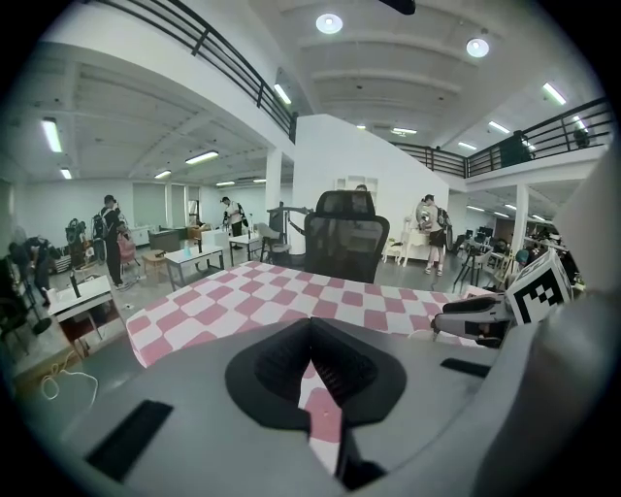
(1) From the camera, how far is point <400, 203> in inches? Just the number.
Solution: 123.7
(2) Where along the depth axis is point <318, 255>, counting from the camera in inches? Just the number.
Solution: 36.7
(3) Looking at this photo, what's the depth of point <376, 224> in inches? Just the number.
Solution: 32.5
